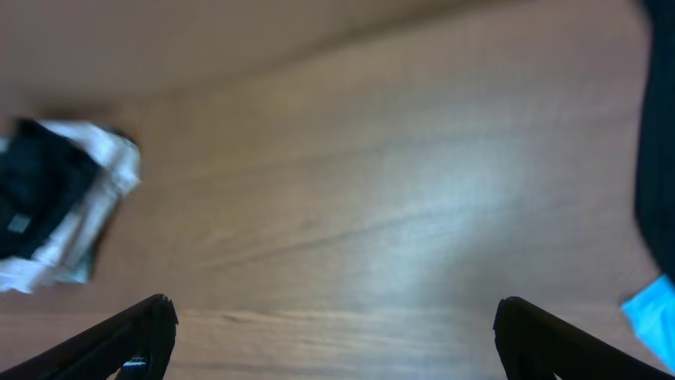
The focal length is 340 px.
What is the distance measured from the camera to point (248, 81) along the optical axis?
1.821ft

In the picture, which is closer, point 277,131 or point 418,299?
point 418,299

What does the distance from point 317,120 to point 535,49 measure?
29.3 cm

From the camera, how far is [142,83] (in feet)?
1.827

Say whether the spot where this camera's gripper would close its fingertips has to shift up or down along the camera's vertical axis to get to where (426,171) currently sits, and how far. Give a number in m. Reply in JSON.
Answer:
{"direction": "up", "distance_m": 0.057}

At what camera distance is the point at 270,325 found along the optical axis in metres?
0.481

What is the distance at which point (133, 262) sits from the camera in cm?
58.3

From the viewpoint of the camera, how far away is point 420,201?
1.431 ft

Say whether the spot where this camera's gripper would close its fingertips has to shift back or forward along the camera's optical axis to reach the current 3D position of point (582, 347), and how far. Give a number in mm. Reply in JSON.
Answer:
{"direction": "back", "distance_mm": 31}

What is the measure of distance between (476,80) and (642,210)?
0.229 metres

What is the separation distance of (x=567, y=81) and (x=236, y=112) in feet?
1.509

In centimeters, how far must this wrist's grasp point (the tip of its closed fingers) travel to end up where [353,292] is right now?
36.9

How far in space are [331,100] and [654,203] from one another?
0.393 m

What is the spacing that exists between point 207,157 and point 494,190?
0.431m

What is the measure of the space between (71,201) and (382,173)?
48.9 cm

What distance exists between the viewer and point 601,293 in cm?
35.9

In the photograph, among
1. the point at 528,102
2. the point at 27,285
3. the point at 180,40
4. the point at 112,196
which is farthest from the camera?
the point at 112,196

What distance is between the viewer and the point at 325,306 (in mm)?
458

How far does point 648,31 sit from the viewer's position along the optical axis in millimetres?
378

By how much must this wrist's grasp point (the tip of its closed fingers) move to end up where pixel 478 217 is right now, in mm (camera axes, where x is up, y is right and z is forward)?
(-1, 173, 316)

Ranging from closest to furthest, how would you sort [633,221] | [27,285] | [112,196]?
1. [633,221]
2. [27,285]
3. [112,196]

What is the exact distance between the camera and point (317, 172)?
490mm

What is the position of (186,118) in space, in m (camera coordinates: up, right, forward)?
(0.121, -0.256, 0.589)

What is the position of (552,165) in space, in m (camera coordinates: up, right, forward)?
(0.027, 0.251, 0.392)

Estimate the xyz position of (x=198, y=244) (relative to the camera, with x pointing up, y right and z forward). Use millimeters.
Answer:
(-89, -215, 542)

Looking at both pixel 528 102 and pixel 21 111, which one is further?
pixel 21 111
